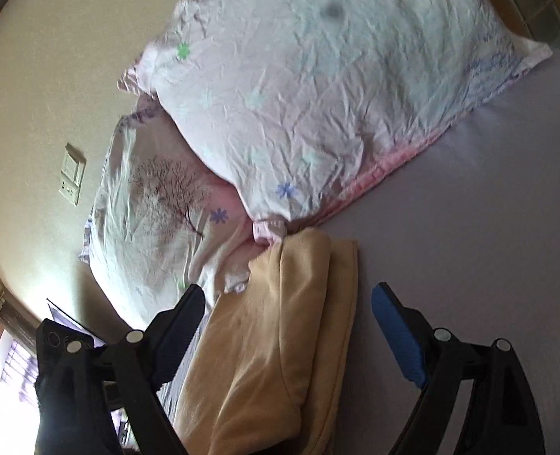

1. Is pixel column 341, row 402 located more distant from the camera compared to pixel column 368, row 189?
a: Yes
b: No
b
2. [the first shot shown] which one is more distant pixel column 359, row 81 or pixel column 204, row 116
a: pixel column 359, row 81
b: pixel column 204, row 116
b
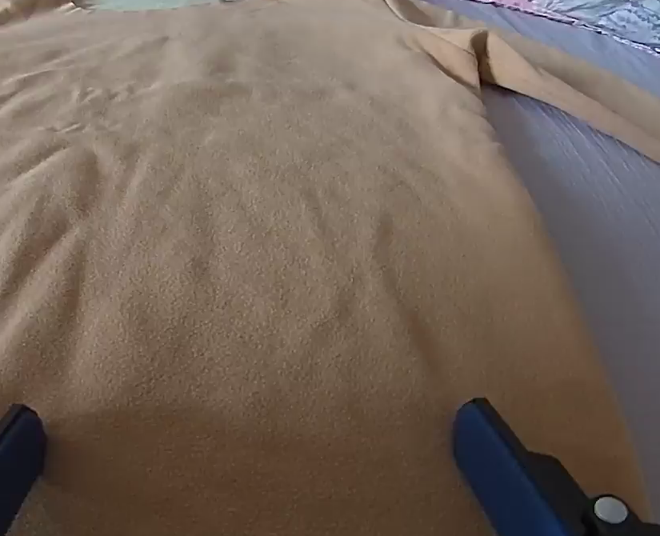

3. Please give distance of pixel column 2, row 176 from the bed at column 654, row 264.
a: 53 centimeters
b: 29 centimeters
b
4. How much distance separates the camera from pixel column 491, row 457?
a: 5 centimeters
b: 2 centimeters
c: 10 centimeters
c
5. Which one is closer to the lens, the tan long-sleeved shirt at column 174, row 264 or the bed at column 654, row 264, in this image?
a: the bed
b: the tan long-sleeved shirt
b
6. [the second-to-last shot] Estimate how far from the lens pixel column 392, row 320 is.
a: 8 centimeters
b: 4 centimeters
a
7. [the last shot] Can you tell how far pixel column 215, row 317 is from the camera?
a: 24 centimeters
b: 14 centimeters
b
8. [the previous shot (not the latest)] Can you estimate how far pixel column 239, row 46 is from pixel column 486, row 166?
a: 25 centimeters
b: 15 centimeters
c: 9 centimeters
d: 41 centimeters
a
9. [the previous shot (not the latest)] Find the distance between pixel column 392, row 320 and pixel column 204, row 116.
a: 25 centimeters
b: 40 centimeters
a
